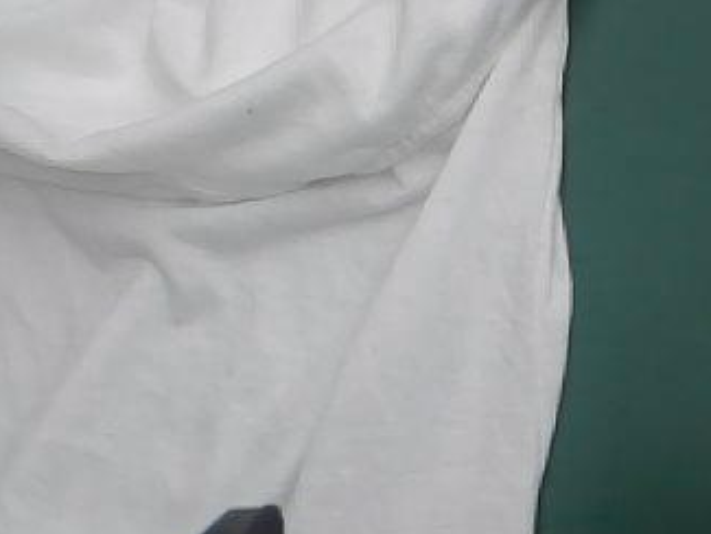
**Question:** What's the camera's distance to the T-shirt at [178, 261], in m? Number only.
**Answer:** 0.395

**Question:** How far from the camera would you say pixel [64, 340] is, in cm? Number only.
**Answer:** 40.4

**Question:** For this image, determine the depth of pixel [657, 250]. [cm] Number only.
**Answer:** 35.7

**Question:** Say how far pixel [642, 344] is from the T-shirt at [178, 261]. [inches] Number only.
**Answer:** 6.5

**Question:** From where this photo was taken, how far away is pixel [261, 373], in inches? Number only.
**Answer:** 14.8

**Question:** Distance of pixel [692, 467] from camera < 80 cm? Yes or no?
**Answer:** yes

